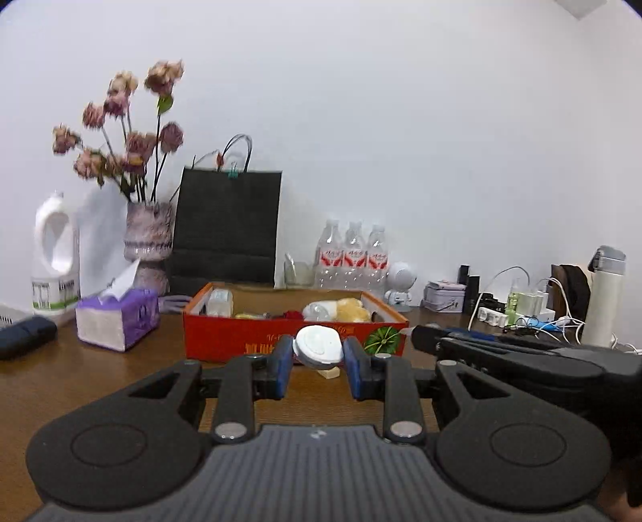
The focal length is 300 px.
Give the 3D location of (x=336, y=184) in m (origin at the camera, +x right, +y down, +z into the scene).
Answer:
(0.042, -0.226, 0.785)

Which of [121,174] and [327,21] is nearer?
[121,174]

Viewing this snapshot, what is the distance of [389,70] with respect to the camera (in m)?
0.755

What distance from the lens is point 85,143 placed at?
65.9 centimetres

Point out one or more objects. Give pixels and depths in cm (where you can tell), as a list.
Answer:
- white round puck (317, 346): 14.1 cm
- small beige block (329, 372)
- white detergent jug (53, 256)
- white flask (602, 297)
- purple tissue box (116, 321): 34.8 cm
- black paper bag (226, 225): 65.8 cm

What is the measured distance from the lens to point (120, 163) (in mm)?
520

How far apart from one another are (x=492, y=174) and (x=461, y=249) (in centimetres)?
28.5

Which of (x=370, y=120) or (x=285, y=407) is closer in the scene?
(x=285, y=407)

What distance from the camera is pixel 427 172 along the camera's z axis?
811 millimetres

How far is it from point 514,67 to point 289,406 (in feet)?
4.395

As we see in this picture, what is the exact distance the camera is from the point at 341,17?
2.338ft

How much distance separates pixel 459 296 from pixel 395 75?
69.1 cm

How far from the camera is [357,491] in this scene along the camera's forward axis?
41mm

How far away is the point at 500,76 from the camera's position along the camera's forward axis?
2.618 ft

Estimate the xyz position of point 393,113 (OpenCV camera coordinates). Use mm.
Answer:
(214, -453, 776)

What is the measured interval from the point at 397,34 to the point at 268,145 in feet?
1.937

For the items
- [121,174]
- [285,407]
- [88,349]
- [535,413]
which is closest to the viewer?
[535,413]

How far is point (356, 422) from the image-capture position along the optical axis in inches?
11.13
